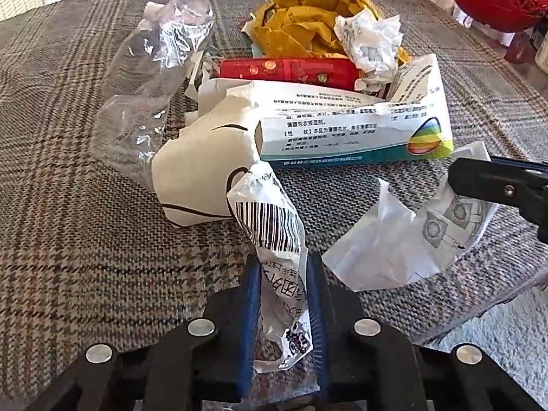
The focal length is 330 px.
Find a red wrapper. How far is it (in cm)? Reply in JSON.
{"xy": [285, 72], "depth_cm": 20.1}
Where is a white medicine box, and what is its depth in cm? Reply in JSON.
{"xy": [355, 135], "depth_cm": 17.0}
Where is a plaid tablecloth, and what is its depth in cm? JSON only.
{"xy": [14, 135], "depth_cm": 20.4}
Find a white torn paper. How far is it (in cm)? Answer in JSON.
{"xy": [404, 238], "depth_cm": 15.4}
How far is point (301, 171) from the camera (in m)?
0.207
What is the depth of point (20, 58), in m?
0.277
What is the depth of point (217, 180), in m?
0.151
